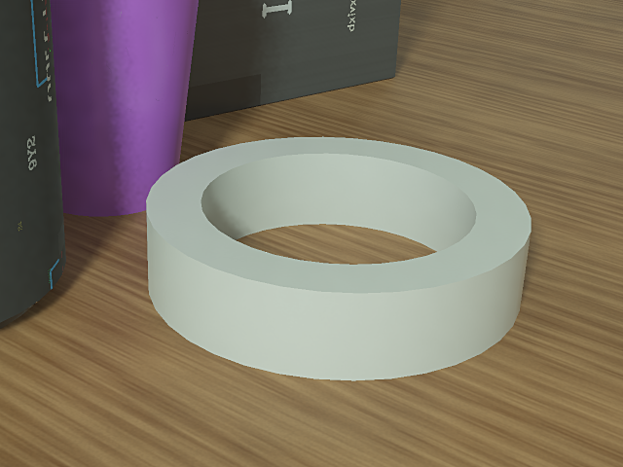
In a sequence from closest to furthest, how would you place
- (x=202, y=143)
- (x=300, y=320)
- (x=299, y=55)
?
(x=300, y=320)
(x=202, y=143)
(x=299, y=55)

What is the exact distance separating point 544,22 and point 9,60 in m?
0.415

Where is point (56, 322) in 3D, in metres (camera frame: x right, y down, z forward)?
(-0.066, 0.023, 0.277)

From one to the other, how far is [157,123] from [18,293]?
0.084 m

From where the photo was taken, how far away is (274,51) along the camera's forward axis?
0.437 metres

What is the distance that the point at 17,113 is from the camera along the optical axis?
0.250m

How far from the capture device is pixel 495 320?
272mm

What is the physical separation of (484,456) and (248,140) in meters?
0.202

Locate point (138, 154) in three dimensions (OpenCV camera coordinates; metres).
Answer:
(-0.054, -0.025, 0.331)

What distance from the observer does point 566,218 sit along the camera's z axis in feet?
1.154

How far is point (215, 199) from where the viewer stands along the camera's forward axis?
31.0 cm

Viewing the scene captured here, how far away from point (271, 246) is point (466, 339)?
8.0 centimetres

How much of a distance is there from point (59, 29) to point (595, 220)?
7.10 inches

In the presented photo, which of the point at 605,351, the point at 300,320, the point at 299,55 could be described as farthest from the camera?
the point at 299,55

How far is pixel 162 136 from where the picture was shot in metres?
0.334

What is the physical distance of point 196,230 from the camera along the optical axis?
0.902ft

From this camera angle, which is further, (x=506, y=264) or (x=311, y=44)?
(x=311, y=44)

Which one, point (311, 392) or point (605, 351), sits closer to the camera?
point (311, 392)

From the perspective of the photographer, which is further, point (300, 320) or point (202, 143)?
point (202, 143)

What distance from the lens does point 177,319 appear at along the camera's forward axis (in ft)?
0.896

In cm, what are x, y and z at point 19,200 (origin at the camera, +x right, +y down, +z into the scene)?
(-7.1, -0.8, 25.9)

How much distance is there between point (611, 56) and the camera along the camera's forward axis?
539mm
